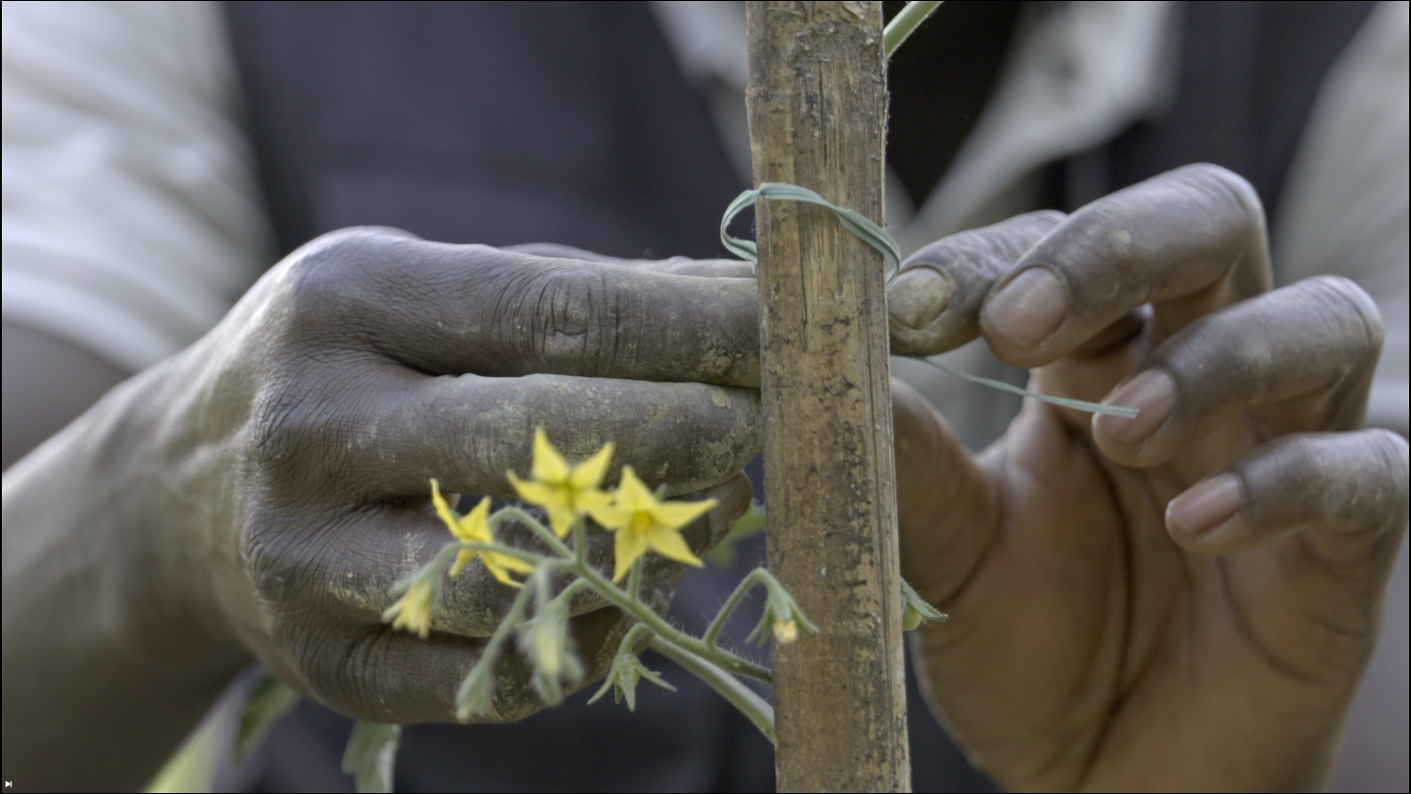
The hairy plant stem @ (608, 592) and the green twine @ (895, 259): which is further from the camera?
The green twine
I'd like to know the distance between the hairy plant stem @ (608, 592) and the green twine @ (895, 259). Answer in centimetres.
8.8 cm
